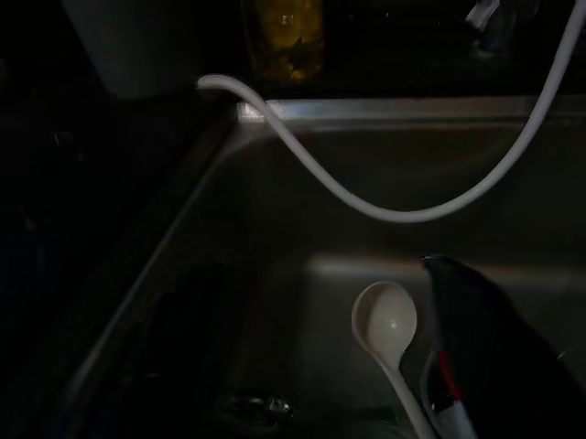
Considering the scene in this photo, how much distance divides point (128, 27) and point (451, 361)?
1.174 feet

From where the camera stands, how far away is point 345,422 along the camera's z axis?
324mm

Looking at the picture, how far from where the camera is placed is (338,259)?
42.7 centimetres

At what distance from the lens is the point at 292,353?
0.375m

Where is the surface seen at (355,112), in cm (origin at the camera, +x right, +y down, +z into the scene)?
(5.7, -9.4, 34.9)

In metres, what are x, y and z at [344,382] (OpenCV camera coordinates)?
(0.048, 0.164, 0.353)

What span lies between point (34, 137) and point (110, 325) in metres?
0.221

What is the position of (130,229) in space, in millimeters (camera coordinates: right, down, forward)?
(-104, 11, 232)

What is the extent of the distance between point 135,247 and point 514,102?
0.328 m

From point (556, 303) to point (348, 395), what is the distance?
0.236 m

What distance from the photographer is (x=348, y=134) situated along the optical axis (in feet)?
1.161

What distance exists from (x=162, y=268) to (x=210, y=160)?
0.371ft

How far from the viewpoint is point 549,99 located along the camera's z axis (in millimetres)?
301

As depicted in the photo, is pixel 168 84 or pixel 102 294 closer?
pixel 102 294

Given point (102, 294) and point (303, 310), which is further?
point (303, 310)

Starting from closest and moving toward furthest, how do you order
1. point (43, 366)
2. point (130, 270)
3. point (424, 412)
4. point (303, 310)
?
point (43, 366) < point (130, 270) < point (424, 412) < point (303, 310)

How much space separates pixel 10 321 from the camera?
0.563ft

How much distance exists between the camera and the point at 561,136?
316 mm

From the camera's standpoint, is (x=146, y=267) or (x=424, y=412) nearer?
(x=146, y=267)

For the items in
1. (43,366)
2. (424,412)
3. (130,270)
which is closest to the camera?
(43,366)

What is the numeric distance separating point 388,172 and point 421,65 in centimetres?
11.0

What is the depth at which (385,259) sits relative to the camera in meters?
0.418

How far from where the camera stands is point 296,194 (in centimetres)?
37.6
